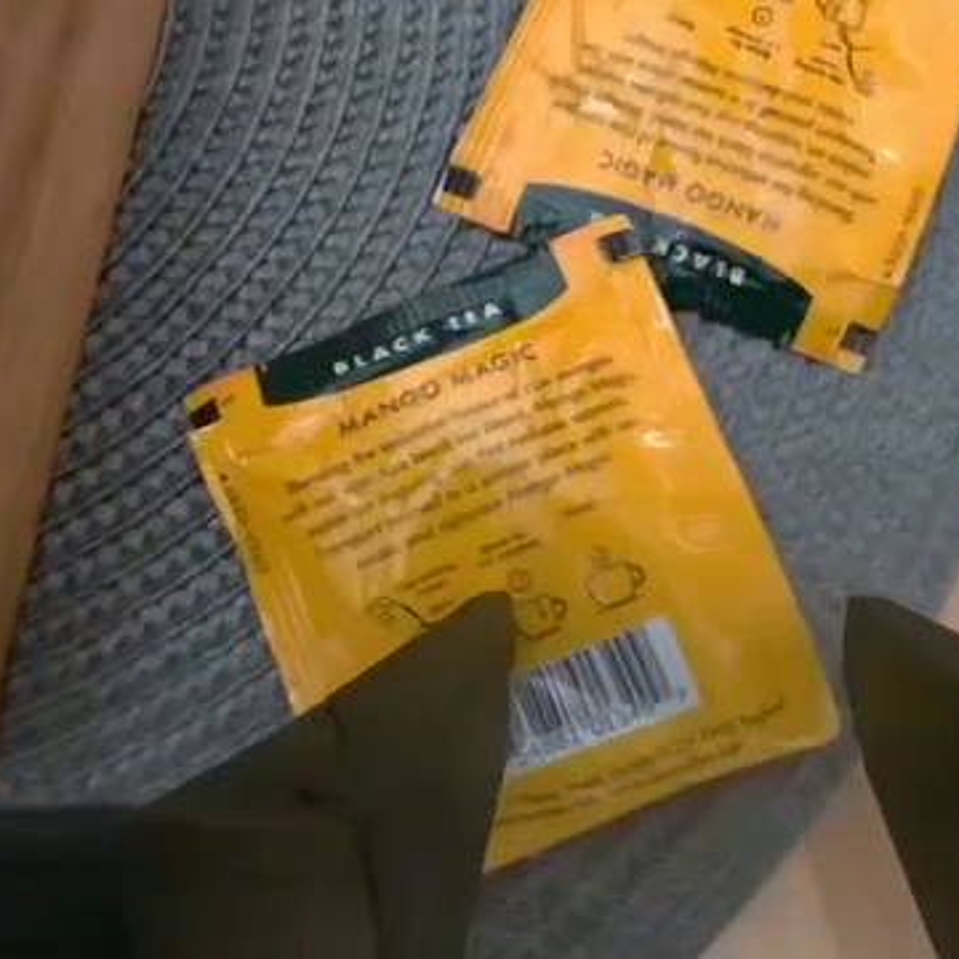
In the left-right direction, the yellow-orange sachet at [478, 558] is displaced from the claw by 0.03 metres to the left.
